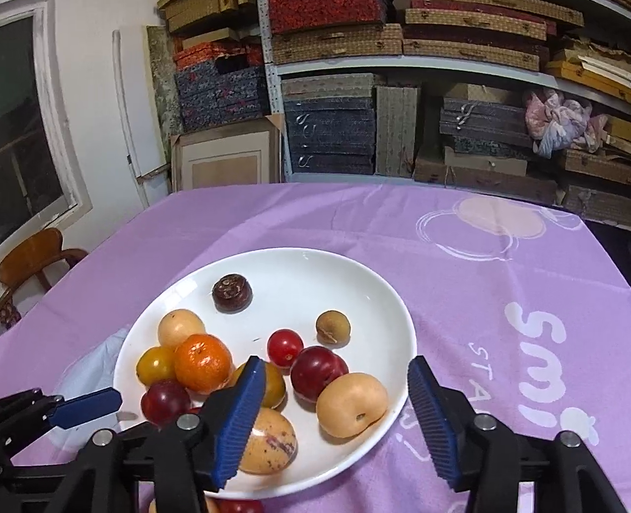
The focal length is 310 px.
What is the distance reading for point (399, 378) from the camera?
0.622 feet

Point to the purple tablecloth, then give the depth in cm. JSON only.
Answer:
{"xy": [490, 308], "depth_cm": 27.1}

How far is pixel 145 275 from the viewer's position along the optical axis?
410 mm

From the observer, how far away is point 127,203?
52.03 inches

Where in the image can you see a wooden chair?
(28, 263)

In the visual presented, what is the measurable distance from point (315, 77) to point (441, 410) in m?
1.35

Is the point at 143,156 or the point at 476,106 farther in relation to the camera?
the point at 143,156

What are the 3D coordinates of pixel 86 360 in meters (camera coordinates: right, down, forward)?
(-0.251, 0.103, 0.247)

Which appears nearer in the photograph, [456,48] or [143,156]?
[456,48]

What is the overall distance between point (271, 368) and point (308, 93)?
126.8cm

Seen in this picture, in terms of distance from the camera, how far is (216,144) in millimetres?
1344

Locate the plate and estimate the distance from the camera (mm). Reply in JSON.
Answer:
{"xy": [301, 278], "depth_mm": 321}

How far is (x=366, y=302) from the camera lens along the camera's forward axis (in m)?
0.27

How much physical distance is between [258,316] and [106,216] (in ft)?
4.45

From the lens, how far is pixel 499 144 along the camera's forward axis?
98.7 centimetres

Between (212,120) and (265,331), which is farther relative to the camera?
(212,120)

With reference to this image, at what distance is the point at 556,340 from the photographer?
221mm

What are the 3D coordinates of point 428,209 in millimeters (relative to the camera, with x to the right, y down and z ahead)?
(183, -80, 474)

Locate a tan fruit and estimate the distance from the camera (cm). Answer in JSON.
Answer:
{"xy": [352, 405], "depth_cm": 16.1}

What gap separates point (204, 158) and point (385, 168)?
86.2 centimetres

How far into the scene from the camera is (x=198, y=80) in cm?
134.6
